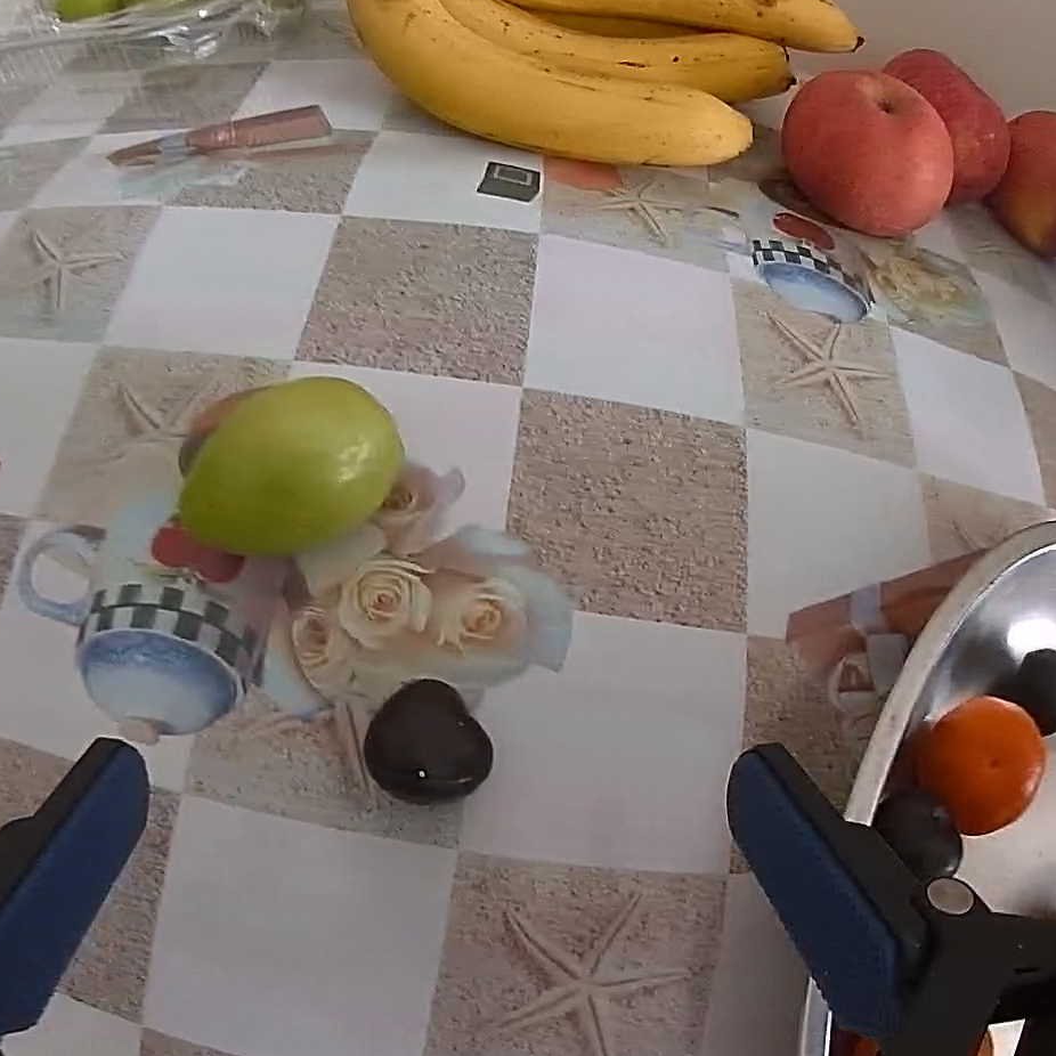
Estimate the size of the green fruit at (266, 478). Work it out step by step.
Real size ~ 5.5 cm
Edge pixels: (180, 522), (391, 417)
Size in the image = sqrt((391 - 180)**2 + (522 - 417)**2) = 236 px
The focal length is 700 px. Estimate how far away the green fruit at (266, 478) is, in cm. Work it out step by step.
Depth = focal length * real size / size in the image = 700 * 5.5 / 236 = 16.3 cm
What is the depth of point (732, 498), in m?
0.183
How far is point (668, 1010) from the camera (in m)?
0.133
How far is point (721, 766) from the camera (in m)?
0.157
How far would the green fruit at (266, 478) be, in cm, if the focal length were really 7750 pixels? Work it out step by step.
Depth = focal length * real size / size in the image = 7750 * 5.5 / 236 = 180.6 cm
